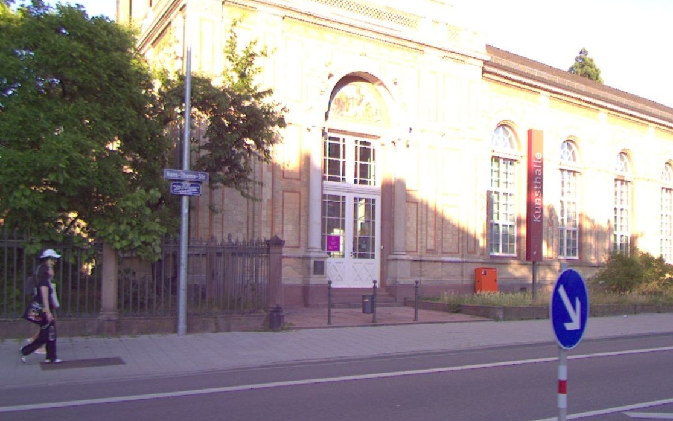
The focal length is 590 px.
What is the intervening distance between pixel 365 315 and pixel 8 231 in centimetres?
869

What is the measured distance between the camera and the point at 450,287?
2298cm

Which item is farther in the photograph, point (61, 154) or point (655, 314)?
point (655, 314)

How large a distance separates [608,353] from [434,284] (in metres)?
11.3

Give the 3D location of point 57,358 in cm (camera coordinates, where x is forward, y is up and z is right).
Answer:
(924, -228, -451)

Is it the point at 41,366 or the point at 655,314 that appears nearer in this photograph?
the point at 41,366

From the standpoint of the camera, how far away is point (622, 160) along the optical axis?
111 feet

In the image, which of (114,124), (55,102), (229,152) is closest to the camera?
(55,102)

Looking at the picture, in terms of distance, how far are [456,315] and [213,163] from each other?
7.75 metres

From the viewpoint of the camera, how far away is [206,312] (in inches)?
506

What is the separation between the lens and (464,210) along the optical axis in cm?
2391

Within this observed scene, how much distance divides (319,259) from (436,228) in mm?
5790

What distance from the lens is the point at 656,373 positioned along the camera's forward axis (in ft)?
29.4

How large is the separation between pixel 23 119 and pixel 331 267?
12.1m

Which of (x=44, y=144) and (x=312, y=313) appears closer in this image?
(x=44, y=144)

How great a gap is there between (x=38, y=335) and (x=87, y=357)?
0.83 meters

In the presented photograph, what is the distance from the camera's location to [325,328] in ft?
44.1

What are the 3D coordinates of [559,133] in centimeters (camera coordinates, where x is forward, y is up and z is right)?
(2951, 354, 1070)

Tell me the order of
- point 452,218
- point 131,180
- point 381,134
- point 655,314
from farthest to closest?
point 452,218 > point 381,134 > point 655,314 > point 131,180

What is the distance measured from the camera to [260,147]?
53.3 feet

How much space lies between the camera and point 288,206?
64.6 feet

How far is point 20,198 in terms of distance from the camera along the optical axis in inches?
407

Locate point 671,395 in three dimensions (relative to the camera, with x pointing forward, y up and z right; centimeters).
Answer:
(729, -218, 408)
